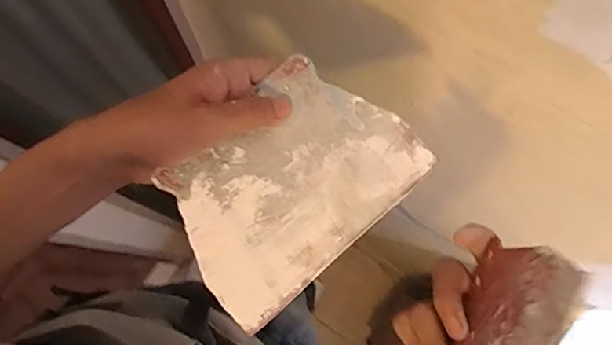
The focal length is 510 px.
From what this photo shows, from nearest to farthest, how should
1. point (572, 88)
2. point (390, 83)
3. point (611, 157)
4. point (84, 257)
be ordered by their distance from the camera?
point (572, 88) → point (611, 157) → point (390, 83) → point (84, 257)

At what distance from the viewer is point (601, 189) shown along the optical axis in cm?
60.7

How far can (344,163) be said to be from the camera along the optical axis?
354 millimetres

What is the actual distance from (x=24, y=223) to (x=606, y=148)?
551 millimetres

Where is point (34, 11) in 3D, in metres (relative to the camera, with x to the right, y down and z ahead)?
(-0.437, -0.259, 0.819)

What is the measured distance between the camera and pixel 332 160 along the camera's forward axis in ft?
1.16

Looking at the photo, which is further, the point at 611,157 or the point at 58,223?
the point at 611,157

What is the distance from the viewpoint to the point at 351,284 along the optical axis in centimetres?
233.0

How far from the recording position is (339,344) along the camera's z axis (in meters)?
2.33

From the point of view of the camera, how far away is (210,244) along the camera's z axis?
335 mm

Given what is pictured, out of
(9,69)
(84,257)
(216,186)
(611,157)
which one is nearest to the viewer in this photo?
(216,186)

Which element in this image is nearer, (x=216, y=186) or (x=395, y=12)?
(x=216, y=186)

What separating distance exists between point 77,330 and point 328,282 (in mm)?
1979

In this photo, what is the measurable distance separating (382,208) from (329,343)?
2140mm

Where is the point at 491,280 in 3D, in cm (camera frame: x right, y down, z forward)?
(12.3, 7.1, 33.3)

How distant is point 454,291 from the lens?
347 millimetres

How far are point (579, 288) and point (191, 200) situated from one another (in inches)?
9.28

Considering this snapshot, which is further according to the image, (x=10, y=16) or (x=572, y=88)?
(x=10, y=16)

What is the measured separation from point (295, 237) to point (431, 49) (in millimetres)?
348

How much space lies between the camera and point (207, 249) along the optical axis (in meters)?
0.33

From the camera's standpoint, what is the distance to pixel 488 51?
519mm

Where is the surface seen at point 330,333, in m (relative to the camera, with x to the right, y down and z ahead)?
(0.116, 0.750, 2.353)

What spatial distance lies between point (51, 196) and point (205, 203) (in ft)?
0.36
